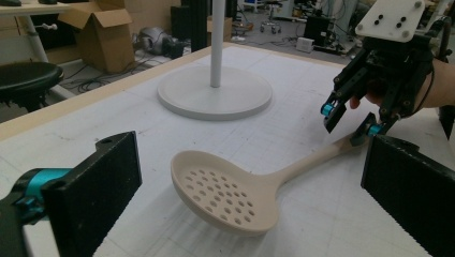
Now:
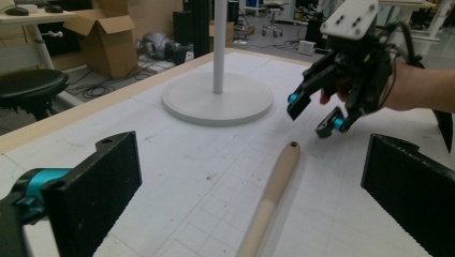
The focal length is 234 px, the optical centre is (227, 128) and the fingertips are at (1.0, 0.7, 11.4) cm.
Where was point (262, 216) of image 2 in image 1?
[260, 215]
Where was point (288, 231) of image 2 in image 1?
[287, 231]
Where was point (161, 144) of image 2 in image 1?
[155, 138]
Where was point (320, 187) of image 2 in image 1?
[320, 185]
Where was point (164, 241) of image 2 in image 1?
[157, 240]
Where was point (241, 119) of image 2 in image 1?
[239, 113]
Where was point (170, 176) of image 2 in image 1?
[164, 171]
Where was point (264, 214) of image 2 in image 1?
[262, 213]
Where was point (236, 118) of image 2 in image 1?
[234, 112]
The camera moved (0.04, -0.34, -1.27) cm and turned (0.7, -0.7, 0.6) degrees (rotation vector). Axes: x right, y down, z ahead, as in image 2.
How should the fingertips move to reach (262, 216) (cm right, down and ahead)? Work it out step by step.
Match in image 1: (260, 215)
Lens distortion: small
Corrected for the turn = (260, 215) rotated by (-0.7, 0.7, -0.6) degrees = (264, 218)
Disparity in x = 264 − 262 = 2 px, too small to triangulate
Depth by eye ≈ 22.4 cm
Right of the camera = (x − centre x) × depth ÷ focal length = (262 − 227) × 22.4 ÷ 234 = 3.4 cm
Down from the camera = (y − centre y) × depth ÷ focal length = (216 − 128) × 22.4 ÷ 234 = 8.4 cm
From the fingertips = (right, down, depth) − fingertips = (3.4, 8.4, 22.4) − (1.0, 0.7, 11.4) = (2.4, 7.7, 11.0) cm
Between the fingers? no
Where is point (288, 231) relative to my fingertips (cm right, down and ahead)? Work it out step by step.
Match in image 1: (287, 231)
Lens distortion: small
Corrected for the turn = (287, 231) rotated by (-0.7, 0.7, -0.6) degrees = (291, 234)
Disparity in x = 291 − 288 = 3 px, too small to triangulate
Depth by eye ≈ 21.9 cm
Right of the camera ≈ 5.7 cm
Down from the camera ≈ 9.8 cm
From the fingertips = (right, down, depth) − fingertips = (5.7, 9.8, 21.9) − (1.0, 0.7, 11.4) = (4.7, 9.1, 10.5) cm
Between the fingers? no
